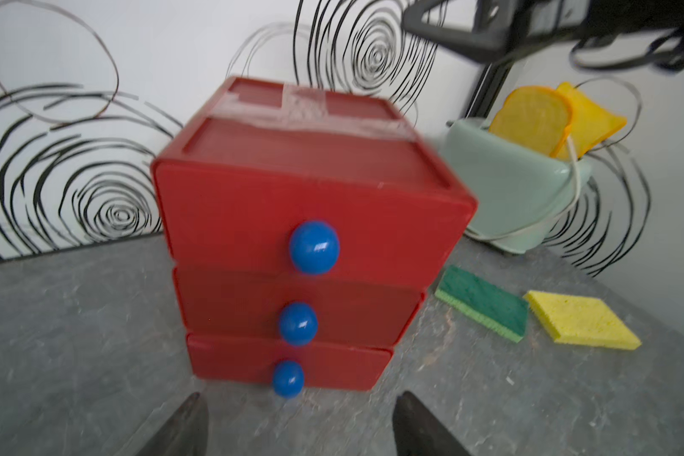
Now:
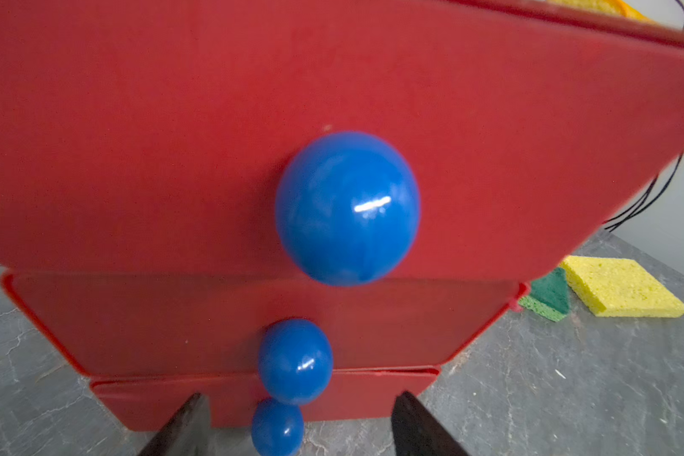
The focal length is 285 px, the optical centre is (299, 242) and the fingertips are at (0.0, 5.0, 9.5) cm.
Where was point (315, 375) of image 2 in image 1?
[307, 331]
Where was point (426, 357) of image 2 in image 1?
[381, 340]
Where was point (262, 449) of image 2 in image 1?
[277, 389]
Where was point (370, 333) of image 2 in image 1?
[342, 313]
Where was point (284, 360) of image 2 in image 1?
[291, 321]
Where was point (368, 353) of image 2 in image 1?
[343, 333]
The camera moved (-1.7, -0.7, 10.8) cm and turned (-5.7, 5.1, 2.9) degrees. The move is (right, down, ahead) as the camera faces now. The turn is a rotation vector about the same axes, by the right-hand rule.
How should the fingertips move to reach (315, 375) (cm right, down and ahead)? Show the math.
Same point in image 1: (307, 331)
Lens distortion: small
With the camera's turn undone = (307, 331) rotated by (5.7, -5.1, -2.9) degrees = (285, 301)
Shift in y = 301 − 375 = -74 px
Pixels from centre = 301 − 242 = 59 px
Depth = (focal length × move down − pixels from centre × move ahead) ÷ shift = (285 × (-0.7) − 59 × 10.8) ÷ (-74) = (-199.5 − 637.2) ÷ (-74) = -836.7 ÷ (-74) = 11.3 cm
Right of the camera ≈ 0.6 cm
Down from the camera ≈ 4.9 cm
Offset = (right, down, depth) − fingertips = (0.6, 4.9, 11.3) − (0.0, 5.0, 9.5) = (0.6, -0.1, 1.8) cm
Would the fingertips close on that exact spot? no
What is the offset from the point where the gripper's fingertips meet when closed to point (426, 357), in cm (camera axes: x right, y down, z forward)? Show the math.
Same point in image 1: (381, 340)
Lens distortion: small
With the camera's turn undone = (381, 340) rotated by (5.7, -5.1, -2.9) degrees = (356, 304)
Shift in x = 356 − 426 = -70 px
Pixels from centre = 356 − 299 = 57 px
Depth = (focal length × move right − pixels from centre × move ahead) ÷ shift = (285 × (-1.7) − 57 × 10.8) ÷ (-70) = (-484.5 − 615.6) ÷ (-70) = -1100.1 ÷ (-70) = 15.7 cm
Right of the camera ≈ 7.0 cm
Down from the camera ≈ 5.9 cm
Offset = (right, down, depth) − fingertips = (7.0, 5.9, 15.7) − (0.0, 5.0, 9.5) = (7.0, 0.9, 6.2) cm
Would the fingertips close on that exact spot? no
